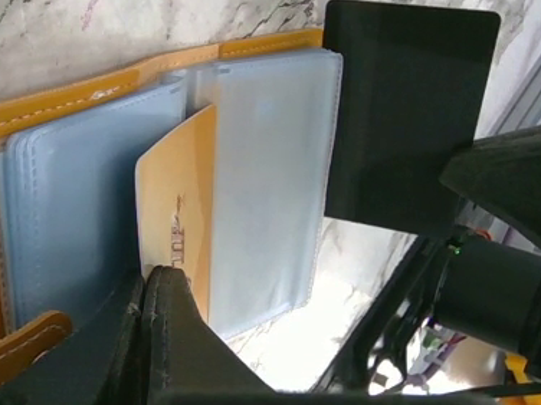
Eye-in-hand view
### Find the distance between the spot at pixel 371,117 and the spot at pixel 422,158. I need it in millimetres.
approx 22 mm

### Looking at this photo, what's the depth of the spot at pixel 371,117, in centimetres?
I'd estimate 22 cm.

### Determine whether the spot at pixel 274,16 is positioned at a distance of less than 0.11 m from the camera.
No

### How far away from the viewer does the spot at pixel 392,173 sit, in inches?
It's 9 in away.

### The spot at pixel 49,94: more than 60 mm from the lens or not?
Yes

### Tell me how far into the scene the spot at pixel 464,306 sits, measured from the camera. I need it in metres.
0.39 m.

